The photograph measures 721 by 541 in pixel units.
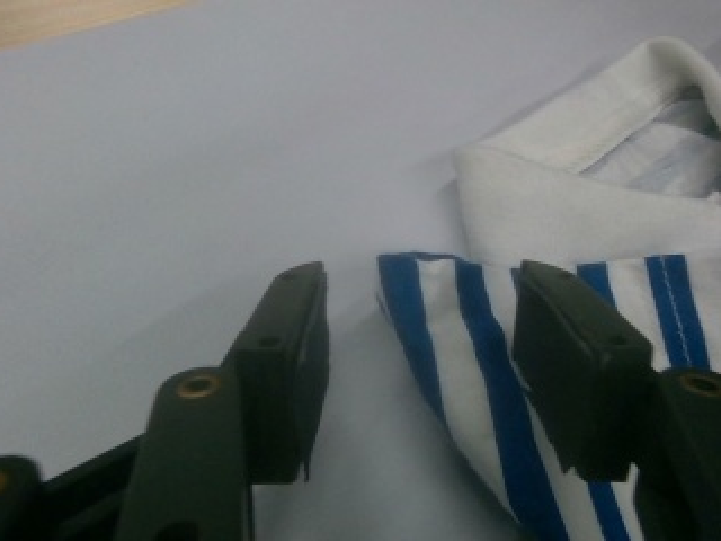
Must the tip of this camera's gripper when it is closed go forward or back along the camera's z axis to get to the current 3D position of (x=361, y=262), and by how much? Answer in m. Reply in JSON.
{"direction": "forward", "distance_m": 0.020}

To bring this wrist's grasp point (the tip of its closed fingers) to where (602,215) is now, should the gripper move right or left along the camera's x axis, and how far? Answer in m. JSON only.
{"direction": "right", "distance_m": 0.049}

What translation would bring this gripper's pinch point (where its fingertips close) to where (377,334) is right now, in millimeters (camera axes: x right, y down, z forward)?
(-9, 9, 9)

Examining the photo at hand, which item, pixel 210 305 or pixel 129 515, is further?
pixel 210 305

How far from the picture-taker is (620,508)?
0.083m

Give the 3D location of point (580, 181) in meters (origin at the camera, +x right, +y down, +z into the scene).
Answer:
(0.057, -0.023, 0.125)

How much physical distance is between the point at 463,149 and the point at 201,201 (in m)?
0.076

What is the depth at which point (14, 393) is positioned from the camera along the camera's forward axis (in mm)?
106

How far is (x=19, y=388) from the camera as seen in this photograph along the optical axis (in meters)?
0.106

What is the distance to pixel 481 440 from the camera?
0.319 ft

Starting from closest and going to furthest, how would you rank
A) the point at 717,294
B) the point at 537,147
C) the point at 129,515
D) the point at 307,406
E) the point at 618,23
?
the point at 129,515
the point at 307,406
the point at 717,294
the point at 537,147
the point at 618,23

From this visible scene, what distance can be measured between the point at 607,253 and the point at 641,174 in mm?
61

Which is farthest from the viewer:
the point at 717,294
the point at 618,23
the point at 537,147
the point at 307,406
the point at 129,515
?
the point at 618,23

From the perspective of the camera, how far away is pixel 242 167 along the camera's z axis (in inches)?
5.74

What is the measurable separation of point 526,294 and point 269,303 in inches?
1.79

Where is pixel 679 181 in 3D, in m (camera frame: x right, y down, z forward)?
(0.107, -0.030, 0.160)

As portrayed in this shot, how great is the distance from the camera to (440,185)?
15.1 centimetres

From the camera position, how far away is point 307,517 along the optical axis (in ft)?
0.327

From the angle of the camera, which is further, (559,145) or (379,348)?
(559,145)

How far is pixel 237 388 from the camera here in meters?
0.068

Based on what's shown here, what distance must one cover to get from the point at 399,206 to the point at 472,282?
0.173ft

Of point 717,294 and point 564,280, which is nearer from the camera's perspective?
point 564,280

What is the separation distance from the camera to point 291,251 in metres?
0.133

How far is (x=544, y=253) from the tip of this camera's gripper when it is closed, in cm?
3.3

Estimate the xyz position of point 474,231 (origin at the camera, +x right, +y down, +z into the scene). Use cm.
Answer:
(3.0, -1.0, 12.7)

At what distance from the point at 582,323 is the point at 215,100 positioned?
0.134 m

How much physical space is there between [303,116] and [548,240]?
89mm
